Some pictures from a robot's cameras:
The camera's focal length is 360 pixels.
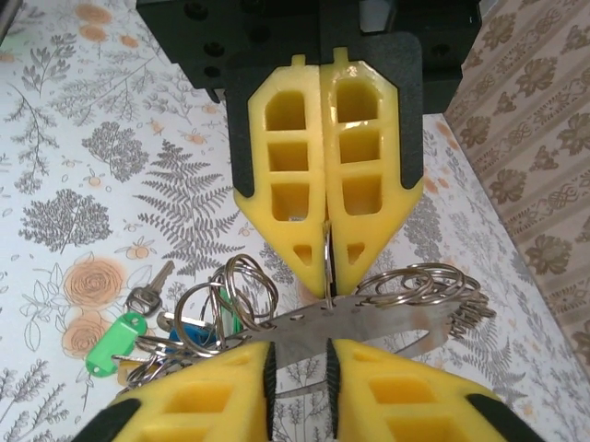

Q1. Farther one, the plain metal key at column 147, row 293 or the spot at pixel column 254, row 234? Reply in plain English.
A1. It's the spot at pixel column 254, row 234.

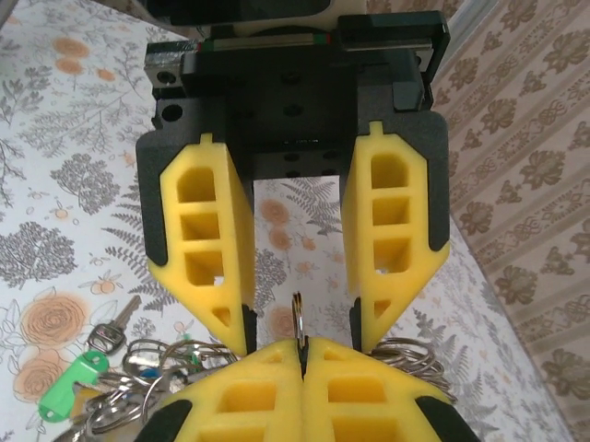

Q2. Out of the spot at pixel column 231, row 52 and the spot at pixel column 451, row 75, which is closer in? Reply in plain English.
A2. The spot at pixel column 231, row 52, I think.

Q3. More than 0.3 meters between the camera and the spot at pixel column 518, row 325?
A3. Yes.

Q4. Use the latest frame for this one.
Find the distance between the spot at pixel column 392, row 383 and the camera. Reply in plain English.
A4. The camera is 0.068 meters from the spot at pixel column 392, row 383.

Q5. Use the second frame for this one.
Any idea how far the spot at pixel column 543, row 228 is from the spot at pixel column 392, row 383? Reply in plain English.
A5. It's about 0.626 meters.

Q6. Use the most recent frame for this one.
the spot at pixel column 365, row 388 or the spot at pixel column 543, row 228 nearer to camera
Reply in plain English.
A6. It's the spot at pixel column 365, row 388.

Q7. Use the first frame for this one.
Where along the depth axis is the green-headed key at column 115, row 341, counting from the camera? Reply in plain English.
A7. It's about 0.255 meters away.

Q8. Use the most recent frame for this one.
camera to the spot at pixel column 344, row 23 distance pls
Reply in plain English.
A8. I'd say 0.109 meters.

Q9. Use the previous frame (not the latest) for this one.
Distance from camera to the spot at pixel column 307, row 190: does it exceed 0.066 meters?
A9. Yes.

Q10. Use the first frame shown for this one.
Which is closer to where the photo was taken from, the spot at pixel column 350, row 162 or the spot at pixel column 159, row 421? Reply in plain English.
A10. Going with the spot at pixel column 159, row 421.

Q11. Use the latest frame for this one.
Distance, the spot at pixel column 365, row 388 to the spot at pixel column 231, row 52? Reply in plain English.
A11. Around 0.097 meters, point to point.

